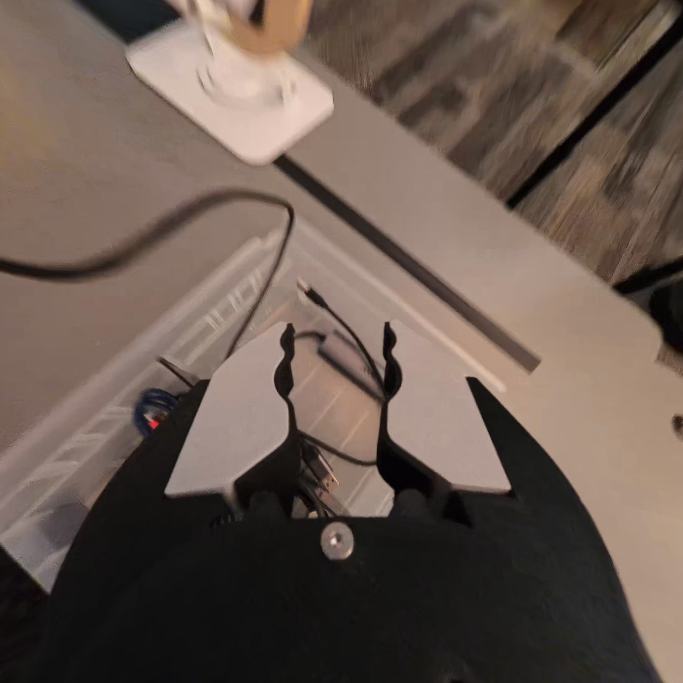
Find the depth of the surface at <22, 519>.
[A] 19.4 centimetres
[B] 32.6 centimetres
A
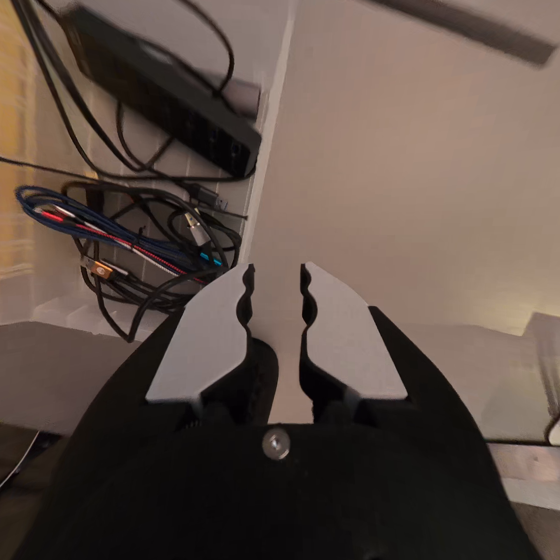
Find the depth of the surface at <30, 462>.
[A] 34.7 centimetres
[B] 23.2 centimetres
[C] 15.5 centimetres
A
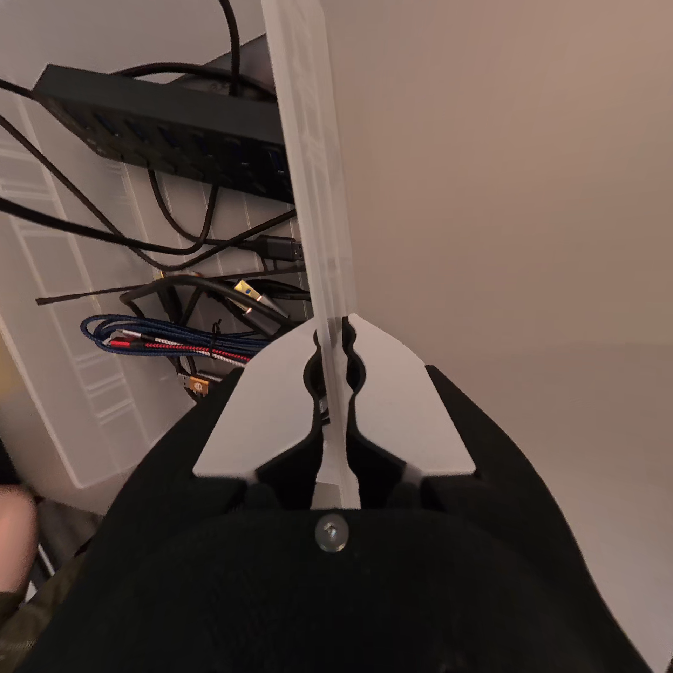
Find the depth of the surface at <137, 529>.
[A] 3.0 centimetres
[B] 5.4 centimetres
B
